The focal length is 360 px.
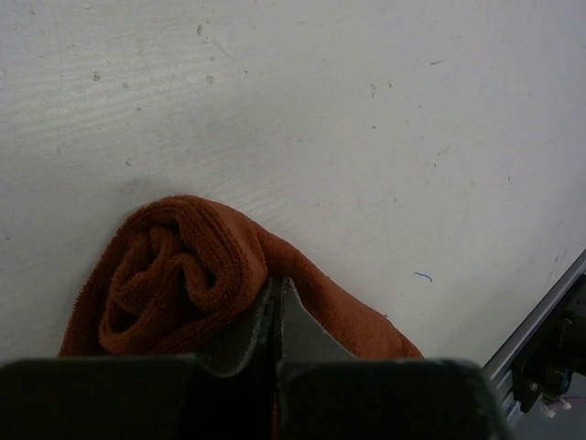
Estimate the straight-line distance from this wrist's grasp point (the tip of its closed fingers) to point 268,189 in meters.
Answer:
0.045

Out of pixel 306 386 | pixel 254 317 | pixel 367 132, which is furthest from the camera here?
pixel 367 132

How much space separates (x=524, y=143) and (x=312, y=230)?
9.67 inches

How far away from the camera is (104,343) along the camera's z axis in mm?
117

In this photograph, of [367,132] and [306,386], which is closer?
[306,386]

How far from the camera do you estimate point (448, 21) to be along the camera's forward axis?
23.0cm

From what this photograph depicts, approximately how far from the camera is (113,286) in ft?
0.396

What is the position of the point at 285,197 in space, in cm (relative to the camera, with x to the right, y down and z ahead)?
(-0.7, -1.2, 17.4)

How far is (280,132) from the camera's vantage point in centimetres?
16.8

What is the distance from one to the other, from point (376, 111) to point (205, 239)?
0.131 meters

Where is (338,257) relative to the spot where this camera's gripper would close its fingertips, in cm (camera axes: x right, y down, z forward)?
(3.0, -0.5, 5.3)

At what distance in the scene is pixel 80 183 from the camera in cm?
12.3

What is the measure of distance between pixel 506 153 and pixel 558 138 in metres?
0.112

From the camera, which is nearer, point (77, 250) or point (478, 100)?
point (77, 250)

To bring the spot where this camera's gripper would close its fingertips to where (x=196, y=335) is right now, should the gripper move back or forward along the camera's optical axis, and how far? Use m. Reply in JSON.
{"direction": "back", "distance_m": 0.038}

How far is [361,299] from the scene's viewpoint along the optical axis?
0.217m

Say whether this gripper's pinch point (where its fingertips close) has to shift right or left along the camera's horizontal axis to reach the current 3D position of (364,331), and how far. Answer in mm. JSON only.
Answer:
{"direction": "right", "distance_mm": 40}

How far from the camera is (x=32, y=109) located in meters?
0.113

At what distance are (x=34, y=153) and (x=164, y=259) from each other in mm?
54

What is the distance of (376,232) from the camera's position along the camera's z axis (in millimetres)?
216

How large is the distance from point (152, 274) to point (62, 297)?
3.6 centimetres

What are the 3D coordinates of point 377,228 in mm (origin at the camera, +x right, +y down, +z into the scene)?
(48, 3, 217)

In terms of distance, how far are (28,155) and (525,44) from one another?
35.4 cm

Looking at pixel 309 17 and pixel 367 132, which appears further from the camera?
pixel 367 132

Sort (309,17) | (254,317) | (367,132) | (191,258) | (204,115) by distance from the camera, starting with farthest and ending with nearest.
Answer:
(367,132) → (309,17) → (204,115) → (191,258) → (254,317)

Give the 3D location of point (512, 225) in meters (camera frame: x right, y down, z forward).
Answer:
(0.196, 0.003, 0.326)

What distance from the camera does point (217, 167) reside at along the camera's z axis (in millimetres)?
152
